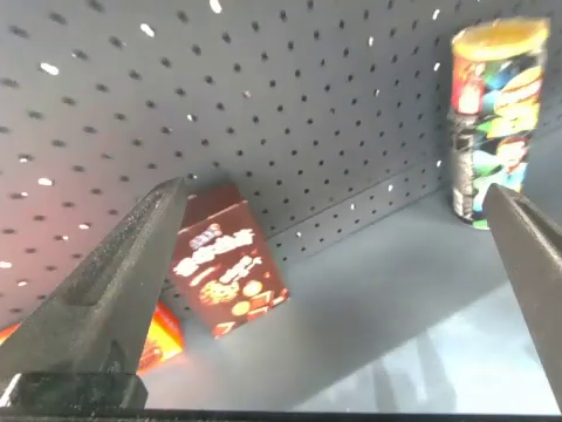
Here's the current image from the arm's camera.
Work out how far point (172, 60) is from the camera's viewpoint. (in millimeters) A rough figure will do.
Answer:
294 mm
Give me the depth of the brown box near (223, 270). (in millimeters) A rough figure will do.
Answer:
359 mm
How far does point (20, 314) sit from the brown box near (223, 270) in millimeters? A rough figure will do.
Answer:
187 mm
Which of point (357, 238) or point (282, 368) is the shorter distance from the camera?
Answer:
Point (282, 368)
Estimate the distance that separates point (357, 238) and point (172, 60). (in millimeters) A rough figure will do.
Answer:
286 mm
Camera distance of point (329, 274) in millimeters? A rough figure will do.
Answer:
435 mm
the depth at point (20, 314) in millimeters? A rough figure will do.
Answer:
359 mm
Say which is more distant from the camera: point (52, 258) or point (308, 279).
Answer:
Point (308, 279)
